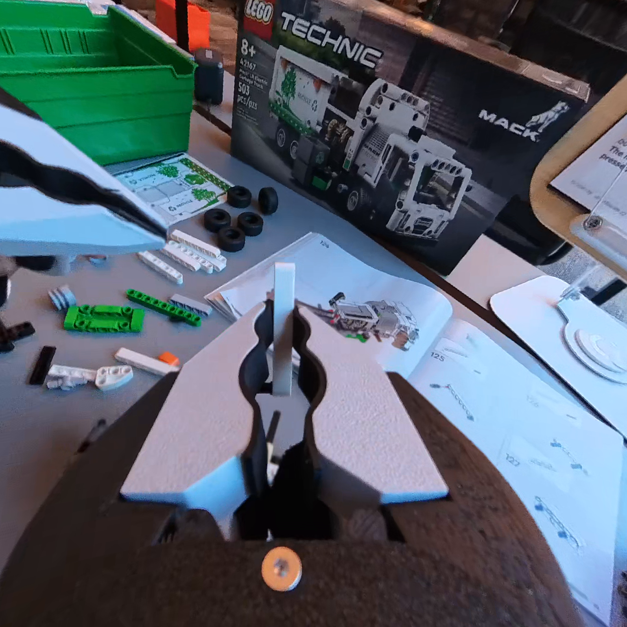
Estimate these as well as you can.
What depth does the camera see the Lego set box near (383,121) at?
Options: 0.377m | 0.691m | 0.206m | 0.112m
0.377m
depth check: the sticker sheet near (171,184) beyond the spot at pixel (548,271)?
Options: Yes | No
No
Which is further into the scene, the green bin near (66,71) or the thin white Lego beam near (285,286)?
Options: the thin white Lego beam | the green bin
the green bin
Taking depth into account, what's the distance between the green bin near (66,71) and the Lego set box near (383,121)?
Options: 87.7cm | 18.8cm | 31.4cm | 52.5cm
31.4cm
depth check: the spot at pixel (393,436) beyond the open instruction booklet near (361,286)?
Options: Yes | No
No
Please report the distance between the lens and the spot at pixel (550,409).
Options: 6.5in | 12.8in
12.8in
